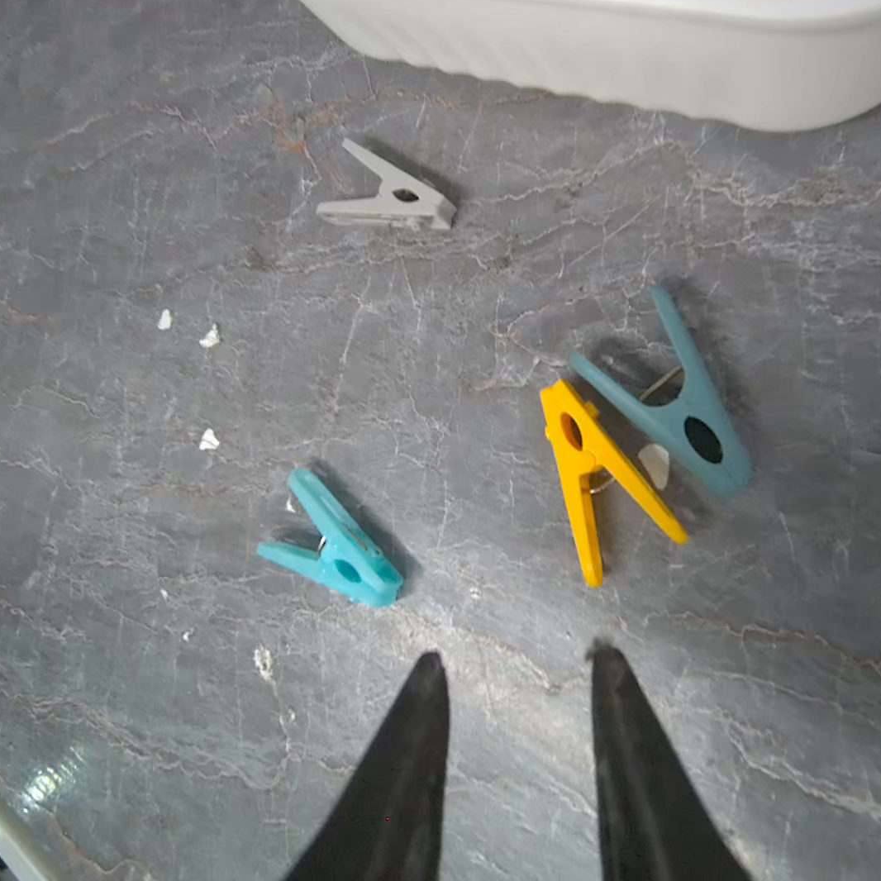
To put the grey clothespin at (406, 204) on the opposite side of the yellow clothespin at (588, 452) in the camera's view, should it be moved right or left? Right.
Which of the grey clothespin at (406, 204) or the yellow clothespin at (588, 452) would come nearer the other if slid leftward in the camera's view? The yellow clothespin.
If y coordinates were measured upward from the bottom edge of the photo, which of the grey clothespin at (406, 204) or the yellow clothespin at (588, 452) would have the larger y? The grey clothespin.
